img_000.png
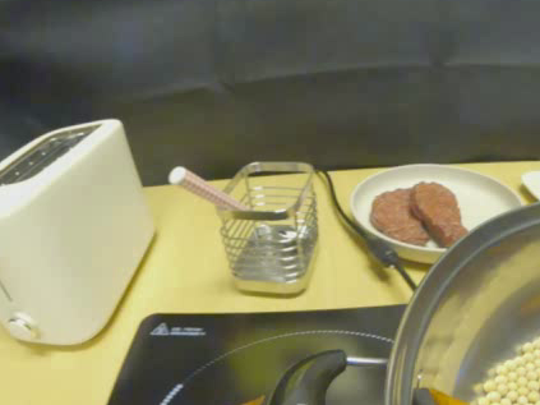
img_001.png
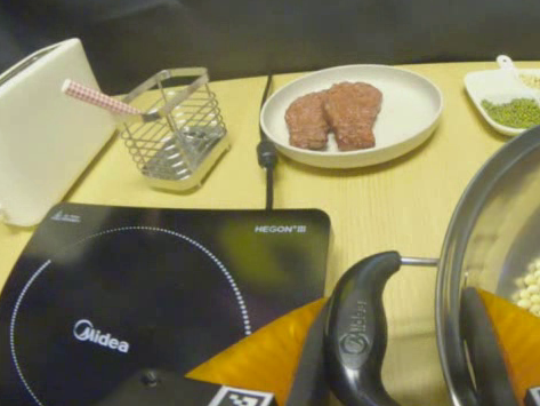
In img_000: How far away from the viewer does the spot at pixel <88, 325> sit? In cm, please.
35.2 centimetres.
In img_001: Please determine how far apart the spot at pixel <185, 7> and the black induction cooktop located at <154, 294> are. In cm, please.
51.5 centimetres.
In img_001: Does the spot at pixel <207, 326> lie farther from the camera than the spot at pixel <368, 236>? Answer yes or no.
No.
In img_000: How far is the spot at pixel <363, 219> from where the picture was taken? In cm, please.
49.2 centimetres.
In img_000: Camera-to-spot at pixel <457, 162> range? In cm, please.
62.4 centimetres.
